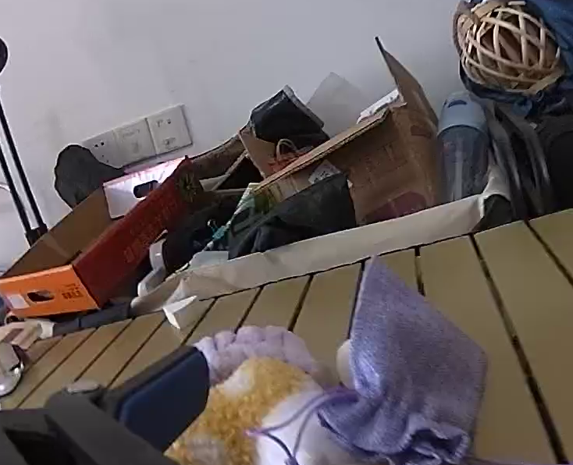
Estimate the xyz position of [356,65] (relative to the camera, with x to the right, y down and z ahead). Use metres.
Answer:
(0.134, -0.336, 1.128)

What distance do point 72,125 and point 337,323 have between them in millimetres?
1007

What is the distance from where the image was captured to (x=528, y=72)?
91.6cm

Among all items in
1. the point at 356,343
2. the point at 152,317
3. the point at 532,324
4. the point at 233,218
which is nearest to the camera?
the point at 356,343

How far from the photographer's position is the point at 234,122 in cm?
120.8

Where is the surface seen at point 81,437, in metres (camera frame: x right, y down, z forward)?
(-0.031, 0.030, 0.078)

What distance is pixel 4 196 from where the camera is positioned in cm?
135.8

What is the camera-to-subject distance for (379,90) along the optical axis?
112.9 centimetres

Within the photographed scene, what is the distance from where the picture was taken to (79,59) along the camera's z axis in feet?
4.067

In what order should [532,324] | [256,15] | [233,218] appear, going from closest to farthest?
[532,324] → [233,218] → [256,15]

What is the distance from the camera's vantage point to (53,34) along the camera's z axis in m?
1.236

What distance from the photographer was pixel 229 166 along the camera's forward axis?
3.633 feet

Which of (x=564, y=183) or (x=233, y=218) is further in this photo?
(x=233, y=218)

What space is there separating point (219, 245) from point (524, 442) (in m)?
0.589

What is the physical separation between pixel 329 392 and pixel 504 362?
0.470 feet

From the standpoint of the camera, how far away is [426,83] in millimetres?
1107

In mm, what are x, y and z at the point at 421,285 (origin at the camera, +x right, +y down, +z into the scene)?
(121, 49, 515)

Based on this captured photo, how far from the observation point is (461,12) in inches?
38.80

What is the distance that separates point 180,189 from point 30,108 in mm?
595

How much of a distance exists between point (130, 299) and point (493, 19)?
758 mm

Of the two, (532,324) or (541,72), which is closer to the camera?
(532,324)

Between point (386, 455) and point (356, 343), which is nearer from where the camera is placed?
point (386, 455)

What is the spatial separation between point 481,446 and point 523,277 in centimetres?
21.5
